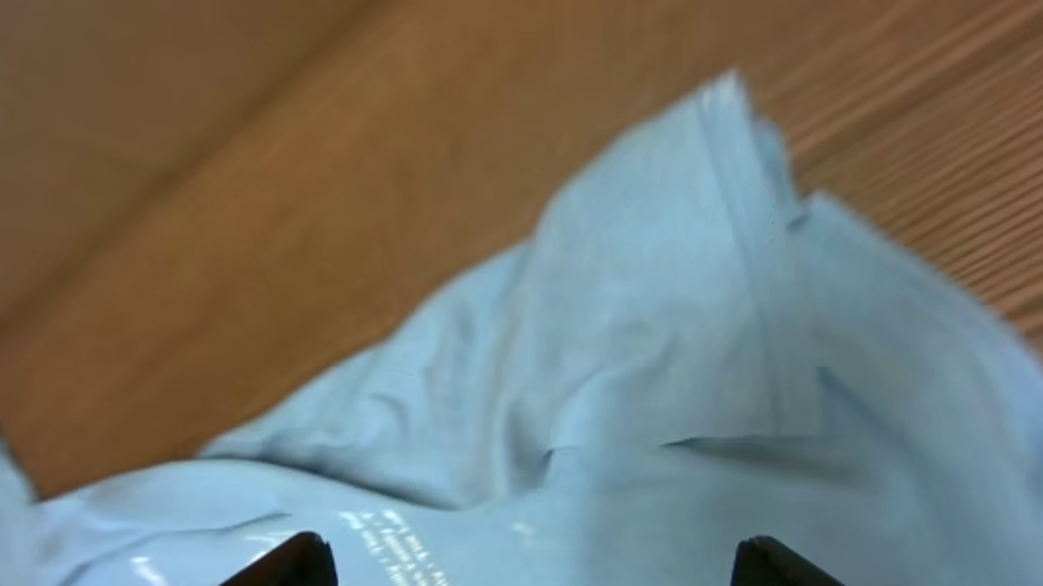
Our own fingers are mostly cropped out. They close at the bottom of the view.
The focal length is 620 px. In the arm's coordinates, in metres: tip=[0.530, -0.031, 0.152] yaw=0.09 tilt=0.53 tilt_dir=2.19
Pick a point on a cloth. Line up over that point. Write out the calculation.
Cloth: at (703, 375)
Spot straight below the gripper: (646, 437)
Gap right in the picture ≈ 0.022 m
Gap up in the picture ≈ 0.025 m
Picture right, in the arm's axes = (cos(yaw), sin(yaw)) = (cos(0.09), sin(0.09)) = (0.996, 0.090)
Picture up, in the arm's axes = (-sin(yaw), cos(yaw)) = (-0.090, 0.996)
Move = gap right · picture right + gap up · picture up = 0.022 · (0.996, 0.090) + 0.025 · (-0.090, 0.996) = (0.020, 0.027) m
Goal = tip + move = (0.530, -0.031) + (0.020, 0.027) = (0.550, -0.004) m
Distance to move = √(0.020² + 0.027²) = 0.034 m
Already lined up (within 0.02 m)? 0.034 ≥ 0.02, so no
